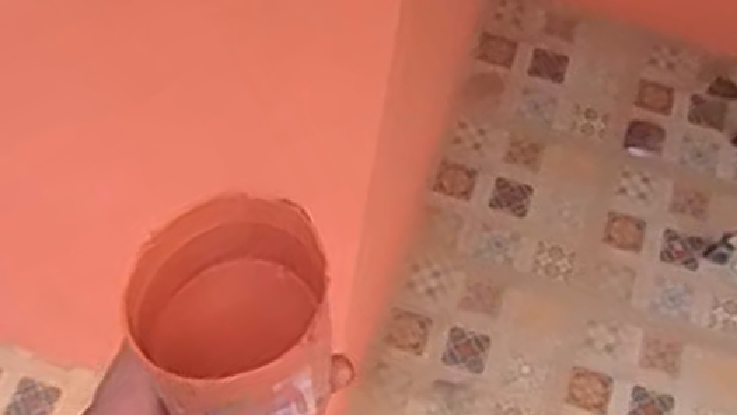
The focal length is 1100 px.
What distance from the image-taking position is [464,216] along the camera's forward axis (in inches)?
116.59

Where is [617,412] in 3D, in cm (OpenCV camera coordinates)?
(62.3, 51.5, 276.5)

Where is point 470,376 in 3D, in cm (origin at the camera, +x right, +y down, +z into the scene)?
(25.6, 42.6, 277.6)

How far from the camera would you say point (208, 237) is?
498mm

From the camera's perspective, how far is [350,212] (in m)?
1.91

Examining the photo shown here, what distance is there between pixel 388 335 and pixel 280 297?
7.396 feet

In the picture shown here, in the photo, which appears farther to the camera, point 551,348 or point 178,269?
point 551,348

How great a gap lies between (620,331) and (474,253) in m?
0.43

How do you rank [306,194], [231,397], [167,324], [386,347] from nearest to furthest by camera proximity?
1. [231,397]
2. [167,324]
3. [306,194]
4. [386,347]

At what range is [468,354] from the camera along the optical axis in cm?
280.6

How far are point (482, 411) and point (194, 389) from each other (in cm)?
235.6

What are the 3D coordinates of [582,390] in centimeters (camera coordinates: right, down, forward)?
(54.1, 46.3, 279.1)

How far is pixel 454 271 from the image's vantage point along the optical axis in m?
2.90

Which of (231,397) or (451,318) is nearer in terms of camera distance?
(231,397)

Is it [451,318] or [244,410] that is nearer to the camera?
[244,410]

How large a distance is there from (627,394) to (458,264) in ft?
1.77

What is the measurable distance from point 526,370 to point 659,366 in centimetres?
34.1

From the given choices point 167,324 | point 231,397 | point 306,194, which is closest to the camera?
point 231,397

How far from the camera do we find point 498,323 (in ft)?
9.41

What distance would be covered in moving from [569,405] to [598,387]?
9.2 cm

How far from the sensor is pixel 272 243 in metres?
0.50

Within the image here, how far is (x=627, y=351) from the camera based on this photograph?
2850 millimetres

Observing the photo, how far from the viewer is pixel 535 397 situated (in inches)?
109.18
